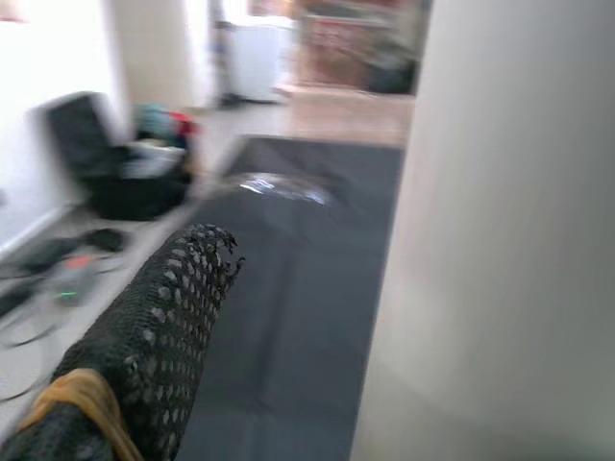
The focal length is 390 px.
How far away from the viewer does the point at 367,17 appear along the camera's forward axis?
965 millimetres

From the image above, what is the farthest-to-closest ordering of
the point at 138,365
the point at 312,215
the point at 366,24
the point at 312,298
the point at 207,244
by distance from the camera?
the point at 366,24, the point at 312,215, the point at 312,298, the point at 207,244, the point at 138,365

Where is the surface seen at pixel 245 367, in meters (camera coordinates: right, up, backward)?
(-0.040, -0.086, -0.245)

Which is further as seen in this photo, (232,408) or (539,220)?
(232,408)

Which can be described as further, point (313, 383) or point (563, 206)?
point (313, 383)

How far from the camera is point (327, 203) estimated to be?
0.451 meters

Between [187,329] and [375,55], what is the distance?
42.40 inches

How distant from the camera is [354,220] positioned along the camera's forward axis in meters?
0.415

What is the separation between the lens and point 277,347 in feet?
0.850

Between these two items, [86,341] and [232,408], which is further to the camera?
[232,408]

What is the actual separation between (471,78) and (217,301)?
6.6 cm

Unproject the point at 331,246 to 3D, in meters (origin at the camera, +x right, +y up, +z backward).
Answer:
(0.022, -0.013, -0.369)

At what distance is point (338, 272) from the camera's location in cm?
33.3

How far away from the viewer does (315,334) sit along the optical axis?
0.270 metres

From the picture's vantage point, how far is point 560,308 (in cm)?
4.6

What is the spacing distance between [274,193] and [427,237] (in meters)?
0.425

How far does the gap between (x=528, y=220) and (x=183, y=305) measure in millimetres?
57

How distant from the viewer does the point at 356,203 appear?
0.453 m

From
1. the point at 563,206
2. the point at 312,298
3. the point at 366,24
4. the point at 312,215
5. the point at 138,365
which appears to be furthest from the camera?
the point at 366,24

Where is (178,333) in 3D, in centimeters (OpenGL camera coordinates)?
(-2.3, -1.8, -6.7)

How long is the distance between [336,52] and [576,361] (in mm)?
1093

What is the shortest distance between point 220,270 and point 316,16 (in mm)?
1064

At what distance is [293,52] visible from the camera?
104.7cm
